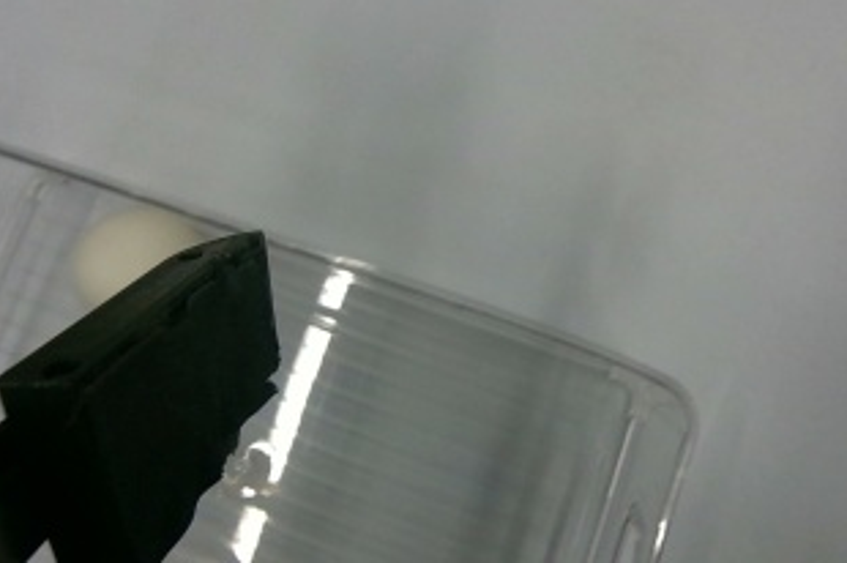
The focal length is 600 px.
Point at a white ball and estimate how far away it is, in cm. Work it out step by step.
Location: (137, 236)
Opposite edges: (74, 278), (174, 217)
Apparent span = sqrt((174 - 74)^2 + (278 - 217)^2) = 117 px
Actual span ≈ 4.6 cm
Distance = focal length * actual span / apparent span = 600 * 4.6 / 117 = 23.6 cm
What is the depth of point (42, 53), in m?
0.25
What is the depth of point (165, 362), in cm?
6.5
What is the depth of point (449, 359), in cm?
21.5
